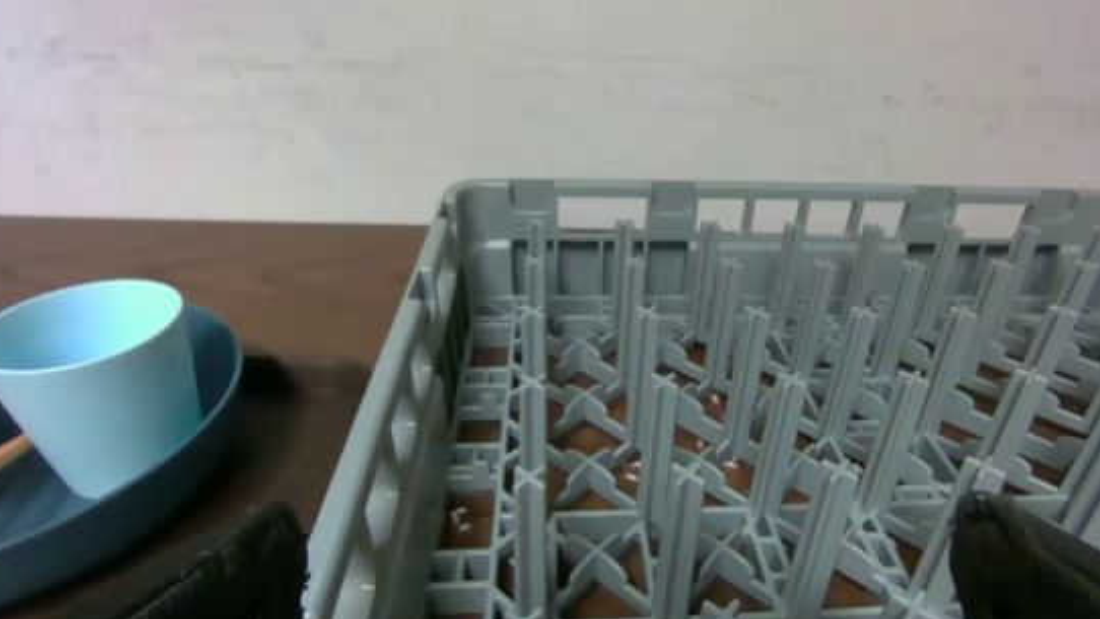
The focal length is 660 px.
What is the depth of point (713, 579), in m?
0.282
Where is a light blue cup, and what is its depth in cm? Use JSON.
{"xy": [80, 406], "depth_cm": 26.5}
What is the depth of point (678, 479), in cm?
21.9
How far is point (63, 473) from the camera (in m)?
0.292
